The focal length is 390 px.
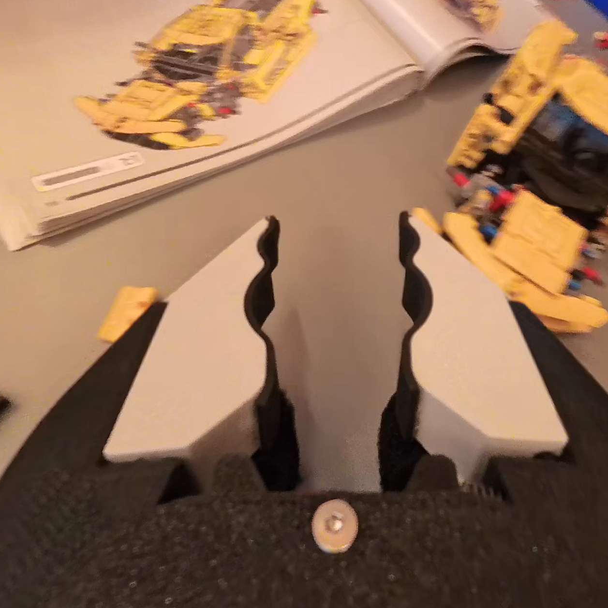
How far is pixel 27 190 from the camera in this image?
0.594 ft

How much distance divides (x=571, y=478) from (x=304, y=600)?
0.042m

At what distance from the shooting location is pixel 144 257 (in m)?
0.189

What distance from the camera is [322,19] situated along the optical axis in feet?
0.789

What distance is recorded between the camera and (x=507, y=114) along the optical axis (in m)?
0.209

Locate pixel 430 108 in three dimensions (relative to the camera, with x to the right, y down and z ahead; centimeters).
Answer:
(9.7, -14.9, 26.8)

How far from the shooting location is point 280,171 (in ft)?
0.724

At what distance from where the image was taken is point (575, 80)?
7.94 inches

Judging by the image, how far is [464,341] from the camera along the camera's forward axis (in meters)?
0.080

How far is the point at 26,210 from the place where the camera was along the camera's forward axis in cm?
17.7

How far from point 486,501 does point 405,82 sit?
0.881 feet

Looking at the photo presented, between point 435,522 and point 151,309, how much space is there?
7.2 cm

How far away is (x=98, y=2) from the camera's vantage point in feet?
0.758

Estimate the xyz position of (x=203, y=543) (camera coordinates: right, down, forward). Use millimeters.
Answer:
(-12, 29, 54)

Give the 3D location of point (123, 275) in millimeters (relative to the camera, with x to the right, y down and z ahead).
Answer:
(-79, -15, 184)
